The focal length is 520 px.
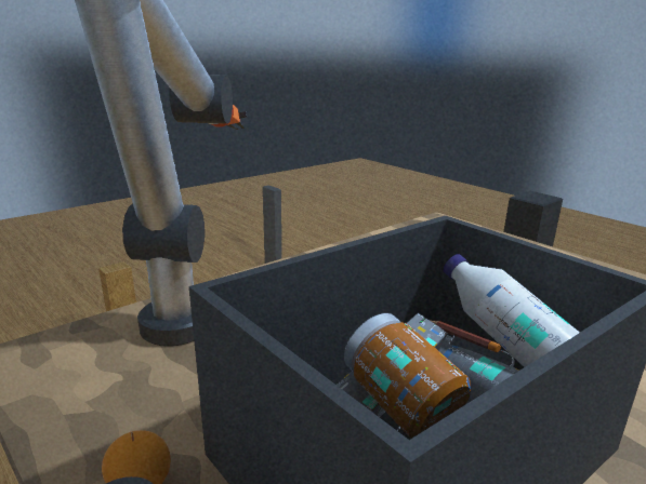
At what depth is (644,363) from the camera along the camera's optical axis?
0.56 m

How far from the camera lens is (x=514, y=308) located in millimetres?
560

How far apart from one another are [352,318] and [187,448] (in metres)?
0.26

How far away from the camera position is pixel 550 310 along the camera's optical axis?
21.97 inches

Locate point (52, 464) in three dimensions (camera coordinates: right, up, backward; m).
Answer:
(-0.308, -0.253, -0.581)

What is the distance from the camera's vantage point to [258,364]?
0.43 m

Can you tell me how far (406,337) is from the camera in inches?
17.14

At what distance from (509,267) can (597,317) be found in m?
0.12

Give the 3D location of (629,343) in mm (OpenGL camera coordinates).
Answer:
(304, -101, -505)

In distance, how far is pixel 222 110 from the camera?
978mm

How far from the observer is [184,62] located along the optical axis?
806mm

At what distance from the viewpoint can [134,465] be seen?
20.15 inches

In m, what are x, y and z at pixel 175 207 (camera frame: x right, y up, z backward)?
(-0.213, 0.049, -0.757)

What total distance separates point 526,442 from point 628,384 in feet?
0.71

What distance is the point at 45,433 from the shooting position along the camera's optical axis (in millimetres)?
627

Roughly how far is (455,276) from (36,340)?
65.7 cm
